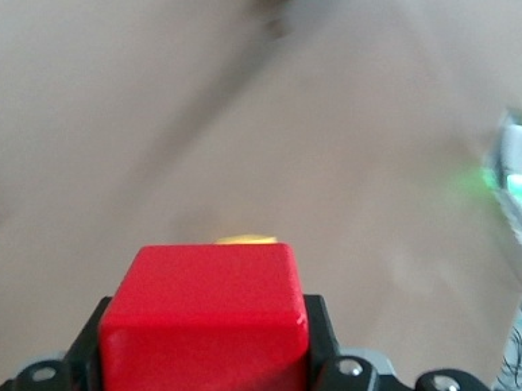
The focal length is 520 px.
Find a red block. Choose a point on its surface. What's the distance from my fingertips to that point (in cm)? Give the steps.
Where the fingertips would meet: at (212, 322), depth ≈ 16.4 cm
Red block: at (204, 324), depth ≈ 12.5 cm
Ahead = object depth − fingertip depth = 12.5 − 16.4 = -3.9 cm
Right of the fingertips ≈ 0.0 cm
Down from the fingertips ≈ -1.4 cm
Straight-line distance = √(ahead² + right² + down²) = √((-3.9)² + 0.0² + (-1.4)²) = 4.1 cm
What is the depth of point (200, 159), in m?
0.596
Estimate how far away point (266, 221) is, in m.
0.645
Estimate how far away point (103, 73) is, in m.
0.534
